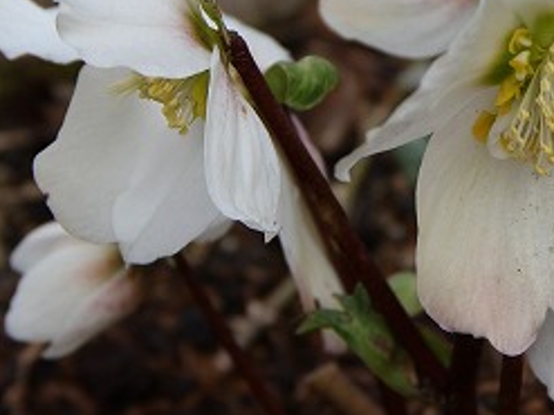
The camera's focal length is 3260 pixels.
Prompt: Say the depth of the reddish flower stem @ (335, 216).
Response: 48.2 centimeters

